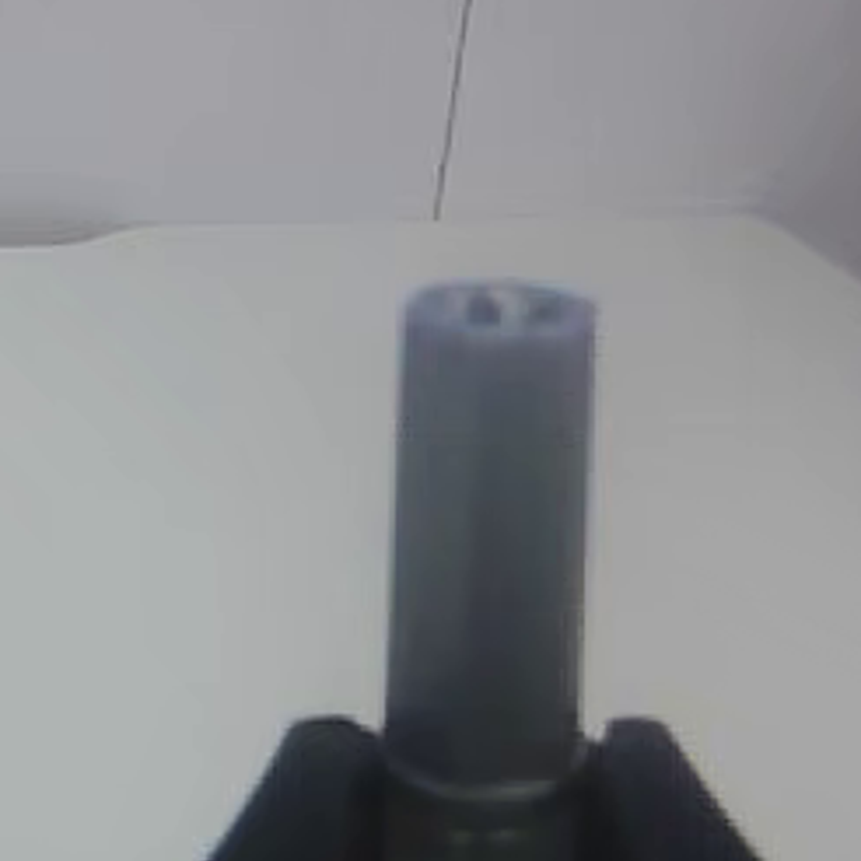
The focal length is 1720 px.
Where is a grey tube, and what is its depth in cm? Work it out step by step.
Position in the image: (495, 390)
Endpoints: (388, 782), (567, 787)
Size in pixels = sqrt((567 - 388)^2 + (787 - 782)^2) = 179 px
Physical size ≈ 1.1 cm
Depth = focal length * physical size / size in pixels = 1720 * 1.1 / 179 = 10.6 cm
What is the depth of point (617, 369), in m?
0.84
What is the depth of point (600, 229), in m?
1.01
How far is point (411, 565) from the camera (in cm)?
10.5
